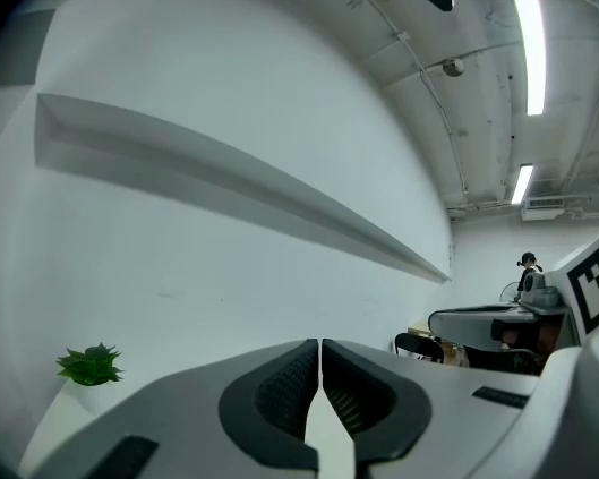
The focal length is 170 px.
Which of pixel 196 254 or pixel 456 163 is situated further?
pixel 456 163

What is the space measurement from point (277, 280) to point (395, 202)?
1.01 meters

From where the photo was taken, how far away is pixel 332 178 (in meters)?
0.72

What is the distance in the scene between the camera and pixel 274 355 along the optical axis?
0.264 feet

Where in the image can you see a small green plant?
[92,365]

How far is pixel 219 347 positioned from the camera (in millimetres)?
515

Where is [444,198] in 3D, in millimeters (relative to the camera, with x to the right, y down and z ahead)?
(3028, -935, 2881)

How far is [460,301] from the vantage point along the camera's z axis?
2.79 meters

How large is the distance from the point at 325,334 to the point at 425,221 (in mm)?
1676

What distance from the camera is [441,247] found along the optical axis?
7.159 ft

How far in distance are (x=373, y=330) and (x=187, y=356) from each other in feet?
3.80

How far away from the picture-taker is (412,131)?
1882 mm

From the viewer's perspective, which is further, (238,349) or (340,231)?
(340,231)

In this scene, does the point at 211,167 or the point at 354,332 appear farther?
the point at 354,332

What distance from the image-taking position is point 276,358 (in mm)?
77

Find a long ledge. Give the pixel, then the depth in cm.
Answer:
[234, 185], 63.4 cm

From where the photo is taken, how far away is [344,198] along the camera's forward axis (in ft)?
2.48

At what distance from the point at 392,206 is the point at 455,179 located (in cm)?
265.4

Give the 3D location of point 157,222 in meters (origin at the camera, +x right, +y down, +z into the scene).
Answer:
(-0.446, -0.061, 0.466)

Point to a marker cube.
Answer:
(596, 283)
